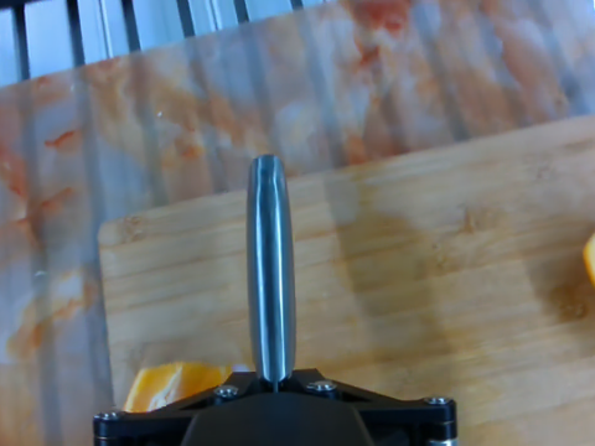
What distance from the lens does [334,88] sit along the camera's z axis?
38.3 cm

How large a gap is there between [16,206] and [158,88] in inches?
4.82

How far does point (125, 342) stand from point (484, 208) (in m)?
0.223

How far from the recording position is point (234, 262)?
33.1 cm

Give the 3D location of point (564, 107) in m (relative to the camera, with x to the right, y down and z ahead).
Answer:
(0.174, -0.075, 0.373)

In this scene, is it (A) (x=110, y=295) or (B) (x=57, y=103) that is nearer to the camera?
(A) (x=110, y=295)

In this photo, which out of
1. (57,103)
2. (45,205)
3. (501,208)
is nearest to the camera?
(501,208)

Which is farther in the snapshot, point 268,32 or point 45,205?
point 268,32

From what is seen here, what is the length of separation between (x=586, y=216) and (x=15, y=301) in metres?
0.348

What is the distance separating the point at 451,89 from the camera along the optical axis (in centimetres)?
38.0

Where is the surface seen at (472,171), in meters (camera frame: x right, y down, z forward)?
(0.107, -0.031, 0.346)

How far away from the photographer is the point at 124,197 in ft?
1.191

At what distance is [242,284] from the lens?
32.7 centimetres

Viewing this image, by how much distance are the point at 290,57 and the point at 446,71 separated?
0.107 m

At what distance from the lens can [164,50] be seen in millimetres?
397

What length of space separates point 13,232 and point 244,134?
0.163 metres

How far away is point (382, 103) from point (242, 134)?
3.78 inches

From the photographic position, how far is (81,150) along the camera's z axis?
1.229 feet

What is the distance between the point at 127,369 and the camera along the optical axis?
0.312m

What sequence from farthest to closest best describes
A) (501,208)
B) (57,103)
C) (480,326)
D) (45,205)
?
(57,103), (45,205), (501,208), (480,326)

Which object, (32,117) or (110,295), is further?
(32,117)

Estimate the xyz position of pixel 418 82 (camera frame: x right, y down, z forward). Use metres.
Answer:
(0.081, -0.095, 0.382)

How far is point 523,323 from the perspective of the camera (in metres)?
0.316
